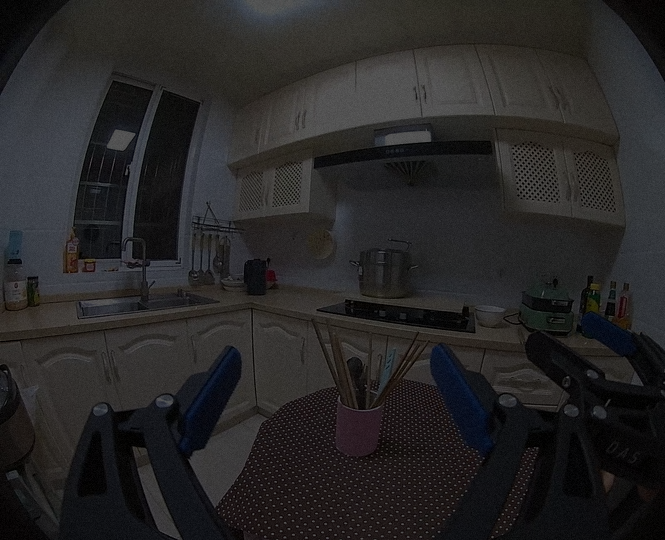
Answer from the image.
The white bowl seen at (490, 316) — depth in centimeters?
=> Approximately 98 centimeters.
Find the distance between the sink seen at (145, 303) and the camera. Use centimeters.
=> Approximately 114 centimeters.
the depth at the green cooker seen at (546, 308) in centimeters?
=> Approximately 80 centimeters.
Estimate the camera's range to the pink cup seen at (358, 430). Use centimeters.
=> Approximately 38 centimeters.
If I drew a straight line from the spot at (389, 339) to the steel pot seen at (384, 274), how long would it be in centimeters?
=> Approximately 36 centimeters.
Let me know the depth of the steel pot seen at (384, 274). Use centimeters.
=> Approximately 127 centimeters.
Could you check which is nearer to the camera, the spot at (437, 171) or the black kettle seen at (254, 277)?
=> The spot at (437, 171).
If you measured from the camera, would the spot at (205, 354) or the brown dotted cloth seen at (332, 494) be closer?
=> The brown dotted cloth seen at (332, 494).
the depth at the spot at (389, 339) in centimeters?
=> Approximately 104 centimeters.
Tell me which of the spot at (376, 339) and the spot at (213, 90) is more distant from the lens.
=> The spot at (213, 90).
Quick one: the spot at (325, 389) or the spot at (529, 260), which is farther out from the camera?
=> The spot at (529, 260).
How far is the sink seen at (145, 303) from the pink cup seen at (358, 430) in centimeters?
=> Approximately 134 centimeters.
